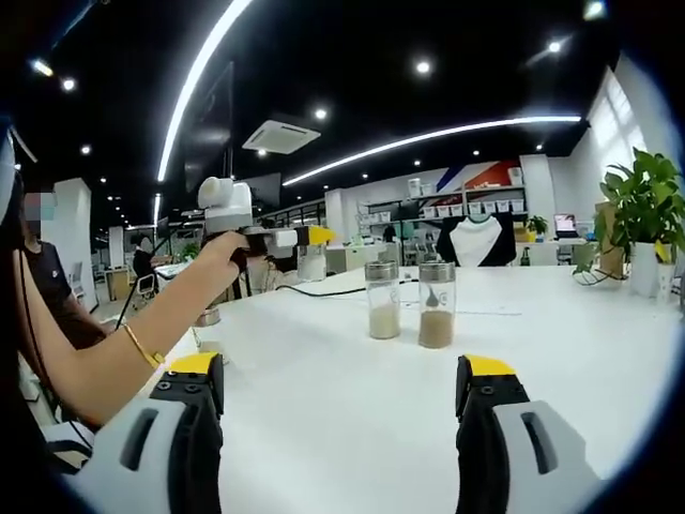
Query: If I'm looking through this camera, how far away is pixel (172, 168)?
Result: Estimated at 11.0 feet.
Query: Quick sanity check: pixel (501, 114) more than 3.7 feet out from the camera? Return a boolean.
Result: true
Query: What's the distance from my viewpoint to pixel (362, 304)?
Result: Pixel (362, 304) sits about 1.8 feet away.
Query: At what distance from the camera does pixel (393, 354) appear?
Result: Somewhere near 1.0 feet.
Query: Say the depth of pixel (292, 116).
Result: Approximately 9.0 feet.
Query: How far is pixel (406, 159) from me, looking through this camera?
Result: Its depth is about 16.3 feet.
